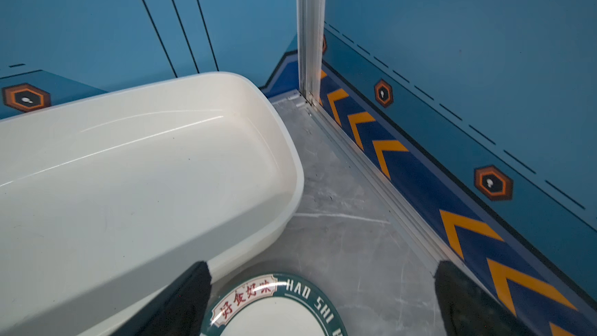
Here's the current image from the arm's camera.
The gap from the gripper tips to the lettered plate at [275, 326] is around 233 mm.
